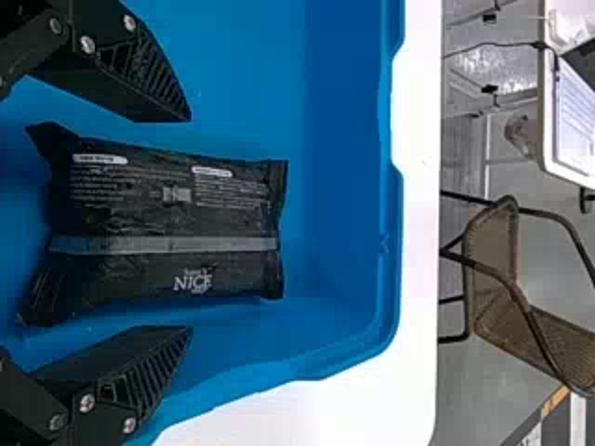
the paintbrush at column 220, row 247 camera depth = Can't see any paintbrush
camera-to-black packet at column 157, row 214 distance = 8 in
measured distance the point at column 415, row 274 to the point at column 408, row 25 = 10 in
